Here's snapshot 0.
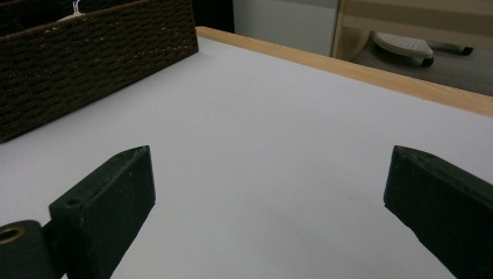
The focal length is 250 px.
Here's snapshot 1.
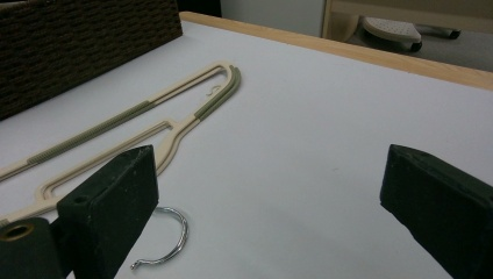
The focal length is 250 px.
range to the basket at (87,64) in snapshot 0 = 38.4cm
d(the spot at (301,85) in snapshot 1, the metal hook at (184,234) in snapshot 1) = 24.8cm
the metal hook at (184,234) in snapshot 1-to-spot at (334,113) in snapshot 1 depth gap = 9.8cm
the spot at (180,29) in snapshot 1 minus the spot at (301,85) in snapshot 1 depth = 15.7cm
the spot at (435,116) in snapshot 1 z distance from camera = 28.7cm
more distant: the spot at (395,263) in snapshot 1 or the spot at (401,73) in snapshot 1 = the spot at (401,73) in snapshot 1
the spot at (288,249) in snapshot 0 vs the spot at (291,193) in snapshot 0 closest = the spot at (288,249) in snapshot 0
